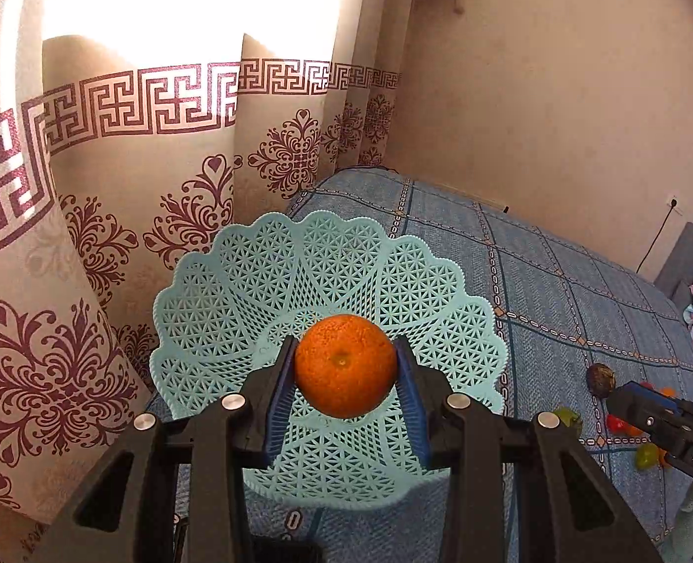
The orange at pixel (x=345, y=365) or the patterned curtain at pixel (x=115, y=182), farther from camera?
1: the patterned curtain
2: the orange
1
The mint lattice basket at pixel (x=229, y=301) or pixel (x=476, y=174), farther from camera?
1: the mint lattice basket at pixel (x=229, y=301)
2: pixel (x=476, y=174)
2
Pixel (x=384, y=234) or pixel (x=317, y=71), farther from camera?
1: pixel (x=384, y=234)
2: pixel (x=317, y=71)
2
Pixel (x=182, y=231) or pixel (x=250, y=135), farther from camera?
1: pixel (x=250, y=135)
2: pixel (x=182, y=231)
1
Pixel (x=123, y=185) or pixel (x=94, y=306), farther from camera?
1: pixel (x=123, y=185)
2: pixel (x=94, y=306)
1
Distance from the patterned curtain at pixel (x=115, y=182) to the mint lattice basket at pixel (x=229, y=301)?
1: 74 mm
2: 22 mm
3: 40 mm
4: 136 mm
4
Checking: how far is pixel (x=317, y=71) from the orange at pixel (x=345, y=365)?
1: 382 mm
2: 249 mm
1
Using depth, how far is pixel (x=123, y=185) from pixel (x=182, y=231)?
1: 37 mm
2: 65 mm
2
